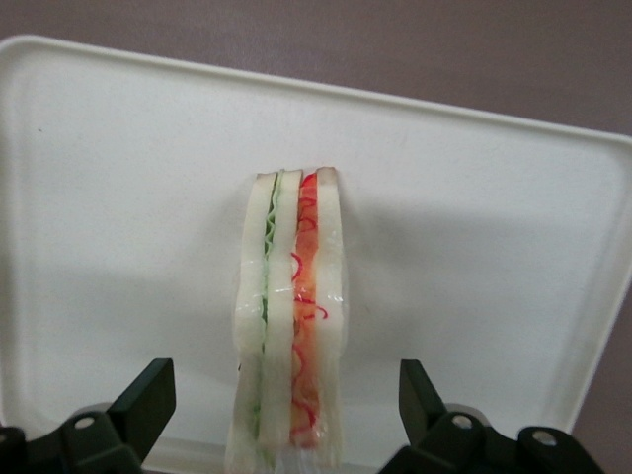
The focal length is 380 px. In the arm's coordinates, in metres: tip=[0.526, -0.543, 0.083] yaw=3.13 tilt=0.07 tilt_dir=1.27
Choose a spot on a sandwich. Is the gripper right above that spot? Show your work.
Sandwich: at (292, 326)
Spot straight below the gripper: (290, 364)
Error right in the image: about 0.001 m
Error up in the image: about 0.013 m
Image right, in the arm's axes = (cos(yaw), sin(yaw)) = (cos(3.13), sin(3.13)) = (-1.000, 0.012)
Image up, in the arm's axes = (-sin(yaw), cos(yaw)) = (-0.012, -1.000)
Move = error right * image right + error up * image up = 0.001 * (-1.000, 0.012) + 0.013 * (-0.012, -1.000) = (-0.001, -0.013) m
Goal = tip + move = (0.526, -0.543) + (-0.001, -0.013) = (0.525, -0.556) m
Distance to move = sqrt((-0.001)^2 + (-0.013)^2) = 0.013 m
Lined up (within 0.02 m)? 0.013 < 0.02, so yes
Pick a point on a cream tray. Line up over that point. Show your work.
Cream tray: at (464, 237)
Spot straight below the gripper: (290, 364)
Error right in the image: about 0.100 m
Error up in the image: about 0.037 m
Image right, in the arm's axes = (cos(yaw), sin(yaw)) = (cos(3.13), sin(3.13)) = (-1.000, 0.012)
Image up, in the arm's axes = (-sin(yaw), cos(yaw)) = (-0.012, -1.000)
Move = error right * image right + error up * image up = 0.100 * (-1.000, 0.012) + 0.037 * (-0.012, -1.000) = (-0.100, -0.036) m
Goal = tip + move = (0.526, -0.543) + (-0.100, -0.036) = (0.426, -0.579) m
Distance to move = sqrt((-0.100)^2 + (-0.036)^2) = 0.106 m
Lined up to begin with (within 0.02 m)? 0.106 >= 0.02, so no
